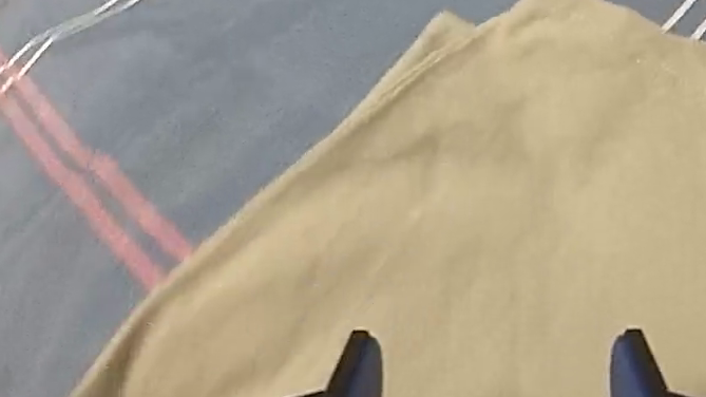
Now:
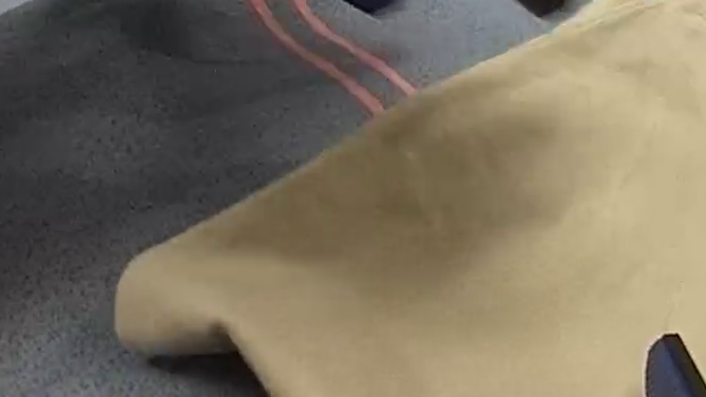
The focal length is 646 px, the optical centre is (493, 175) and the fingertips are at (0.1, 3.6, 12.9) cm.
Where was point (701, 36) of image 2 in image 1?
[540, 48]
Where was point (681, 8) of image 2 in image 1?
[515, 24]
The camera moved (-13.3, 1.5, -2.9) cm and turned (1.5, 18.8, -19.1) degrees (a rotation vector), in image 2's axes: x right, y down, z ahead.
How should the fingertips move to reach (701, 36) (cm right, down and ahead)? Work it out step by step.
Match in image 1: (540, 48)
Lens distortion: small
Corrected for the turn = (540, 48) rotated by (-1.5, -18.8, 19.1) degrees = (366, 50)
Shift in x = 366 − 701 = -335 px
Pixels from centre = 366 − 493 = -127 px
Depth = (focal length × move right − pixels from centre × move ahead) / shift = (646 × (-13.3) − (-127) × (-2.9)) / (-335) = (-8591.8 − 368.3) / (-335) = -8960.1 / (-335) = 26.7 cm
Right of the camera ≈ 9.1 cm
Down from the camera ≈ -6.1 cm
Offset = (right, down, depth) − fingertips = (9.1, -6.1, 26.7) − (0.1, 3.6, 12.9) = (9.0, -9.7, 13.8) cm
Between the fingers? no
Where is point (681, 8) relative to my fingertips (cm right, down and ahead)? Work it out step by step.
Match in image 1: (515, 24)
Lens distortion: small
Corrected for the turn = (515, 24) rotated by (-1.5, -18.8, 19.1) degrees = (350, 17)
Shift in x = 350 − 681 = -331 px
Pixels from centre = 350 − 493 = -143 px
Depth = (focal length × move right − pixels from centre × move ahead) / shift = (646 × (-13.3) − (-143) × (-2.9)) / (-331) = (-8591.8 − 414.7) / (-331) = -9006.5 / (-331) = 27.2 cm
Right of the camera ≈ 8.3 cm
Down from the camera ≈ -7.4 cm
Offset = (right, down, depth) − fingertips = (8.3, -7.4, 27.2) − (0.1, 3.6, 12.9) = (8.2, -11.0, 14.3) cm
Between the fingers? no
